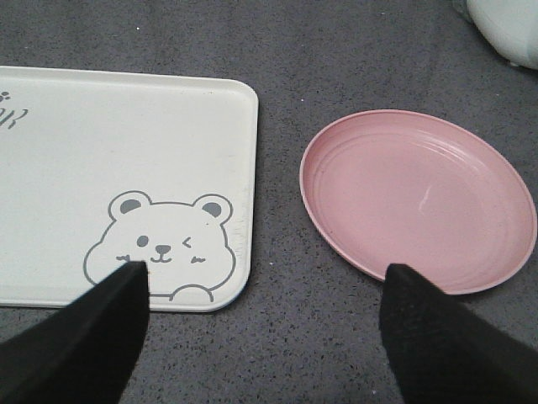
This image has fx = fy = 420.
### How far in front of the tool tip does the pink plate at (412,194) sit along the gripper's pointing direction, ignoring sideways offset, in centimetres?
Around 25.0 centimetres to go.

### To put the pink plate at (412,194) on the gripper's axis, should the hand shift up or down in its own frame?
It's down.

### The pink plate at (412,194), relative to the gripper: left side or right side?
Easy: right.

